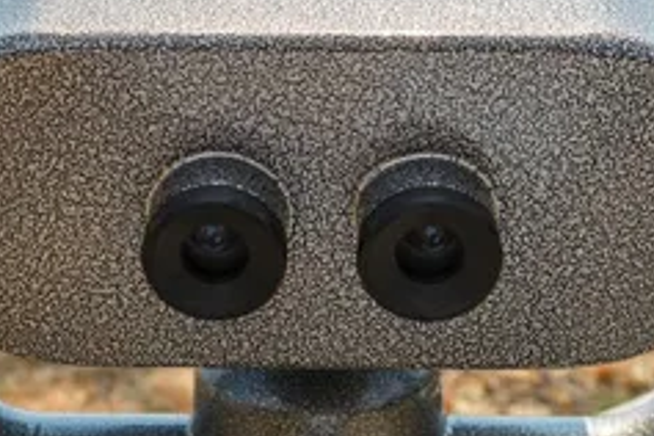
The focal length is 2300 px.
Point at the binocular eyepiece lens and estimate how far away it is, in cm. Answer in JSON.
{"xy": [216, 238], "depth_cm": 69.9}
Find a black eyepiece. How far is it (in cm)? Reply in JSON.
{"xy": [429, 238], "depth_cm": 70.1}
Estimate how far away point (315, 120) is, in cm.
70.3
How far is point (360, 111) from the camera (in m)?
0.701
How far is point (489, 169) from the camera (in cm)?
70.7
